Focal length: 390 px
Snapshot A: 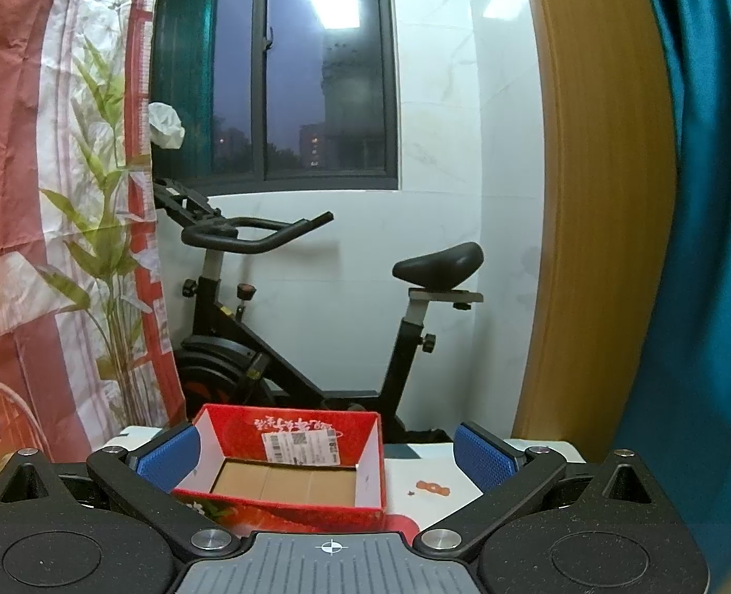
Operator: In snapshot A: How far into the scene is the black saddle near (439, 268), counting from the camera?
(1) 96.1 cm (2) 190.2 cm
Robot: 1
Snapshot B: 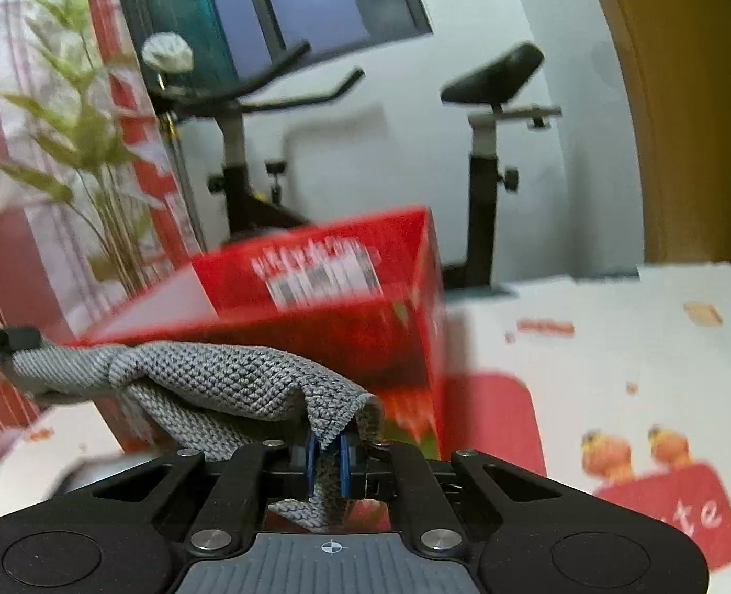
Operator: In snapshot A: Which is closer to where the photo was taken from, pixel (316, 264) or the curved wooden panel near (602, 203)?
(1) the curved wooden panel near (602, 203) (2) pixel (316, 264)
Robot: 1
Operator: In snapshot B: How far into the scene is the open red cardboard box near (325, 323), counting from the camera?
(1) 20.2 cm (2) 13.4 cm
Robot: 1
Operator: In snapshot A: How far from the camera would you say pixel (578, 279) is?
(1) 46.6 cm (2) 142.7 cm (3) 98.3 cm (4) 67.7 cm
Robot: 4
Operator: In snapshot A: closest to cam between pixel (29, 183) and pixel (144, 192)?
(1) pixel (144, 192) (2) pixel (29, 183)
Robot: 2
